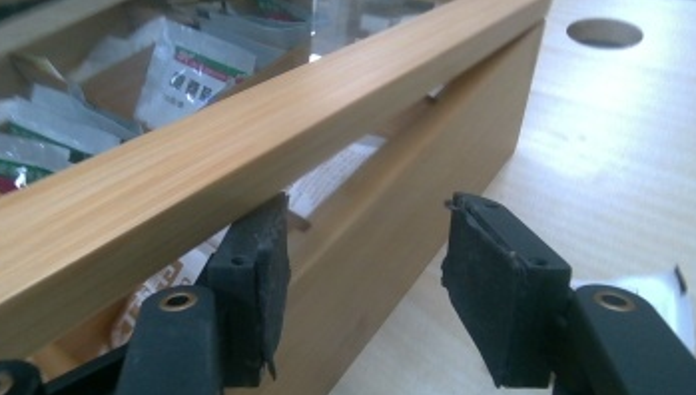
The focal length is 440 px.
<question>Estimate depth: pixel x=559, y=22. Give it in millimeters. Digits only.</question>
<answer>341</answer>
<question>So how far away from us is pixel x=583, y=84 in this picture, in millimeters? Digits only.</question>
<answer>282</answer>
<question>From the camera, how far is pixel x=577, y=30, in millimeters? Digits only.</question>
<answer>342</answer>
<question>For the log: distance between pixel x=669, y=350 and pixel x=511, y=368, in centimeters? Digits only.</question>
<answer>2.4</answer>
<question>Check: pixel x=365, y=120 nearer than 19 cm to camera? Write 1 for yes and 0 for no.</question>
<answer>1</answer>
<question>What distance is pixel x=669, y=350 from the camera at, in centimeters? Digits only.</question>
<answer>5.8</answer>
